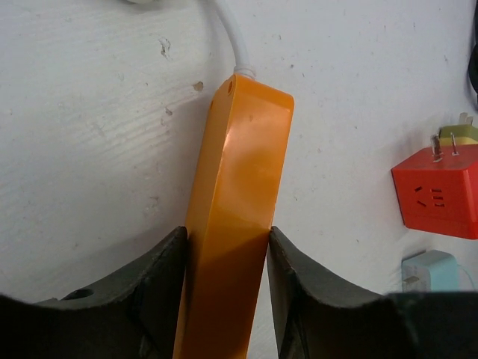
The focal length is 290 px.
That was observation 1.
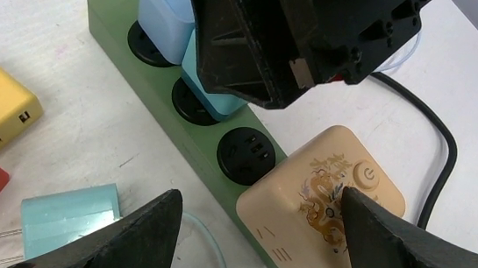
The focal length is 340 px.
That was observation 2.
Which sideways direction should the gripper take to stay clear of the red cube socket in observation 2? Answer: Right.
